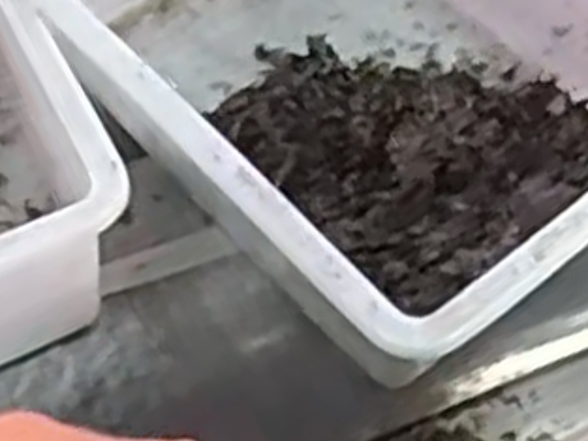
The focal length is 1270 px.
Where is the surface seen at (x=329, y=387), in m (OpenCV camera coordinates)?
(0.020, 0.097, 0.755)

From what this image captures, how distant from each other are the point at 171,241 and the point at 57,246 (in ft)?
0.455

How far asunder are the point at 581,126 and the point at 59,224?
33.8 cm

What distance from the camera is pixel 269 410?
0.751 meters

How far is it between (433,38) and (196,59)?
0.151m

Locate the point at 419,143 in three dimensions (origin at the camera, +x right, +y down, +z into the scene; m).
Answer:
(0.069, -0.043, 0.707)

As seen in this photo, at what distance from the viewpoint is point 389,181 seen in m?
0.698

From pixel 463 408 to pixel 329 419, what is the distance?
4.33 inches

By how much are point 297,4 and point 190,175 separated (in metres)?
0.179

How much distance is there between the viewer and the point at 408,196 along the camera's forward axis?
694mm

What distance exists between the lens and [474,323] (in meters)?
0.573

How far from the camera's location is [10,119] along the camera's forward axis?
781 mm

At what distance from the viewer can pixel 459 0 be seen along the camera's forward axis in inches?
32.04

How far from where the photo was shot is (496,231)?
2.109 feet

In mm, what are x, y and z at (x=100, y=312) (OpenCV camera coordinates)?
(-105, 50, 691)

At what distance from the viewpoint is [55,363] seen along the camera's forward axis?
0.687 metres

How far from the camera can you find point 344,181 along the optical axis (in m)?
0.694

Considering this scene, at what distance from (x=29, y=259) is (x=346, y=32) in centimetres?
29.3
